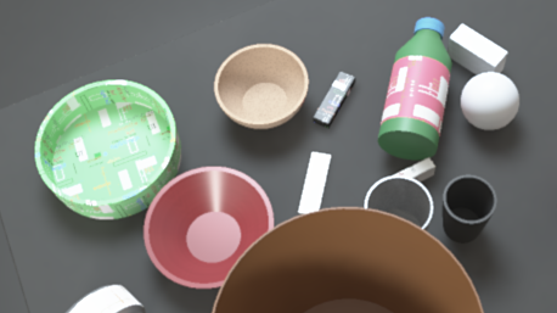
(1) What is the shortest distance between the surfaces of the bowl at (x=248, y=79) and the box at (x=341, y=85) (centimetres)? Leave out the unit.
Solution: 2
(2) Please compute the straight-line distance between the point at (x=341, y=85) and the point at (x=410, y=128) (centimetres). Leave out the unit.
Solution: 11
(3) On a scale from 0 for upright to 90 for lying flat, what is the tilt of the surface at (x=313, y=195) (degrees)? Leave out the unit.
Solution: 90
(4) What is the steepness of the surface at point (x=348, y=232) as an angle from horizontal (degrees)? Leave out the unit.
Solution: 80
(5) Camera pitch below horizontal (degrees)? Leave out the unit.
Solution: 62
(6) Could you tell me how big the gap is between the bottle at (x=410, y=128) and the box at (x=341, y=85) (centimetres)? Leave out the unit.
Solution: 4
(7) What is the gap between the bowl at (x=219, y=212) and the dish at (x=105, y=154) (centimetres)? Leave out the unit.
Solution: 1
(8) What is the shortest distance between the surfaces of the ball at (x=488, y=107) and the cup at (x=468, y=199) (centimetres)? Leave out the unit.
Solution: 8
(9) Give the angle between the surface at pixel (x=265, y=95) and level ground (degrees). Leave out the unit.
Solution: 0
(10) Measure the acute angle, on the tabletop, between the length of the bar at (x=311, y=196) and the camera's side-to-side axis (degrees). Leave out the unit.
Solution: 77
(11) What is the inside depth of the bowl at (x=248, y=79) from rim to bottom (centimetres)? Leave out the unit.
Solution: 4
